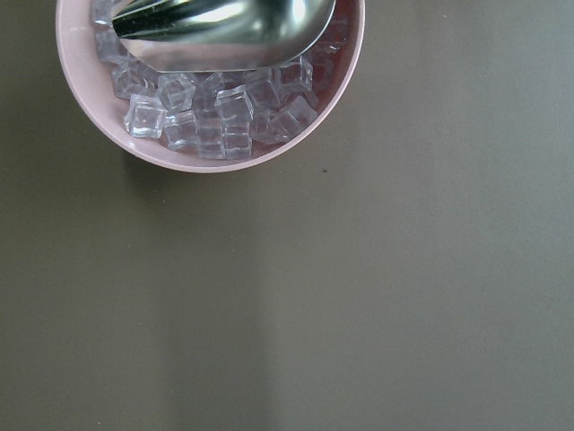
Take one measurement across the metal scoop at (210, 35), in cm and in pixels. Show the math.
Actual size ≈ 13.4 cm
Edge pixels: (119, 35), (319, 35)
Size in pixels = 319 - 119 = 200 px
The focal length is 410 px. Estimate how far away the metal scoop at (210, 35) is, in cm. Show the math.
Depth = focal length × actual size / size in pixels = 410 × 13.4 / 200 = 27.5 cm
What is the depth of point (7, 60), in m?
0.371
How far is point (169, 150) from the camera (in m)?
0.309
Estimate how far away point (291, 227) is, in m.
0.357
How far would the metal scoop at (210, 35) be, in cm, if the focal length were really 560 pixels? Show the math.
Depth = focal length × actual size / size in pixels = 560 × 13.4 / 200 = 37.5 cm
